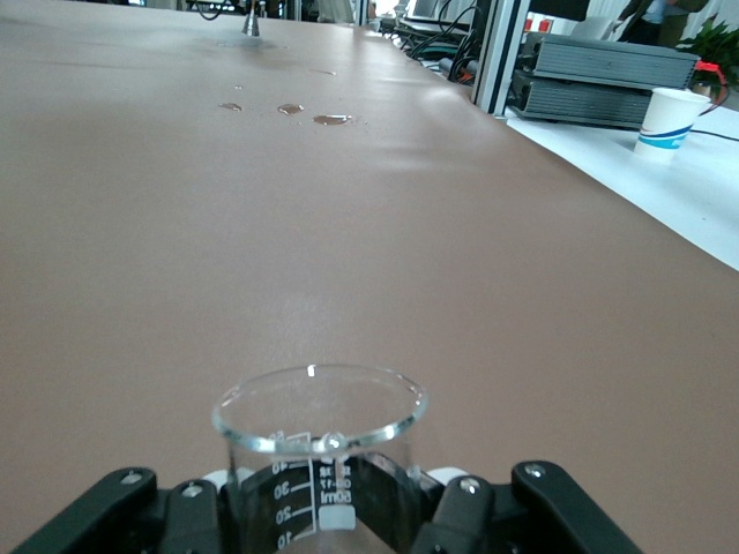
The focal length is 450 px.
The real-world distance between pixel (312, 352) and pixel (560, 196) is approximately 0.33 m.
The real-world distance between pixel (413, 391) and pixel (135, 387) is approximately 0.13 m.
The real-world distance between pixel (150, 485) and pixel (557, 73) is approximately 0.79 m.
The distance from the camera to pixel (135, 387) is 0.20 m.
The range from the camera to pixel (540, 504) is 0.09 m.
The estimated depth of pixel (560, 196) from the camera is 0.44 m.
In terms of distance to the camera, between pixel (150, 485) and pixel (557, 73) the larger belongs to pixel (557, 73).
